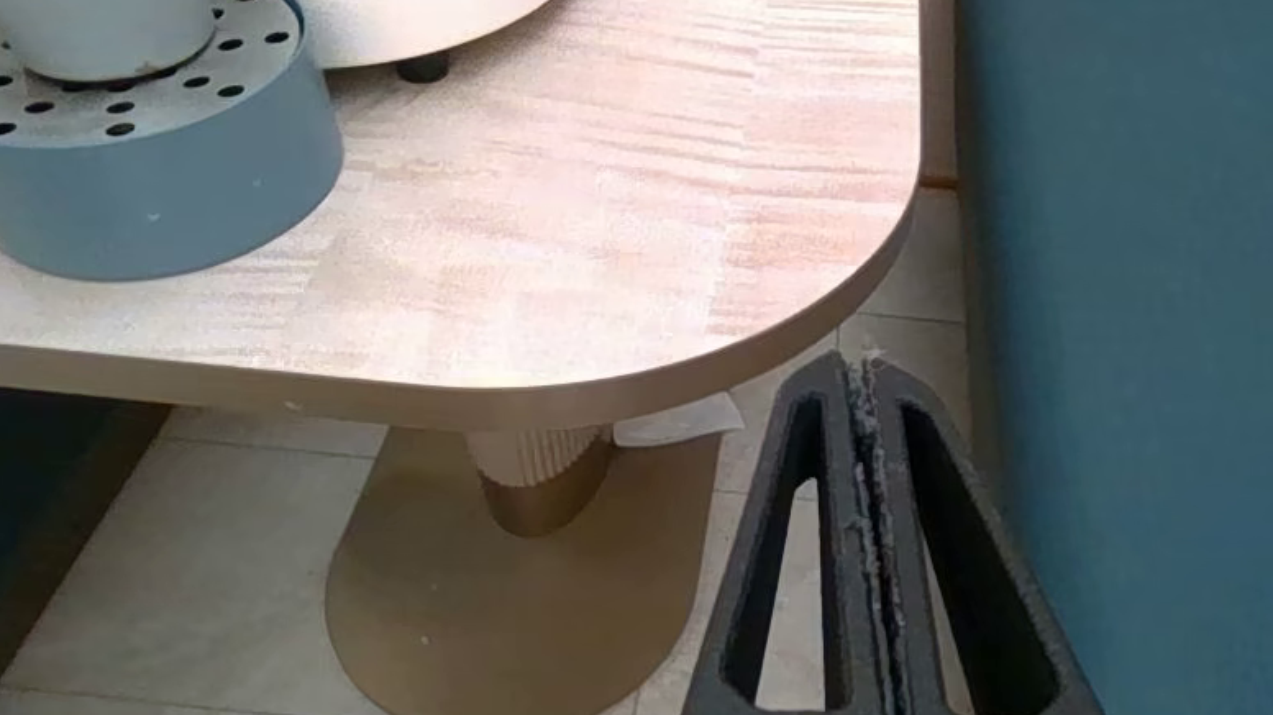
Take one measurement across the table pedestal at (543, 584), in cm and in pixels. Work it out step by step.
Physical size ≈ 38.5 cm
Endpoints: (330, 569), (693, 595)
Apparent size = sqrt((693 - 330)^2 + (595 - 569)^2) = 364 px
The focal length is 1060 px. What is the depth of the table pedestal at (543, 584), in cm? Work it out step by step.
Depth = focal length * physical size / apparent size = 1060 * 38.5 / 364 = 112.1 cm
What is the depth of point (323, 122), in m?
0.366
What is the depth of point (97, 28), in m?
0.314
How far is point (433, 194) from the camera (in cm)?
37.3
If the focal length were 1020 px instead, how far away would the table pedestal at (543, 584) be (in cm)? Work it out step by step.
Depth = focal length * physical size / apparent size = 1020 * 38.5 / 364 = 107.9 cm
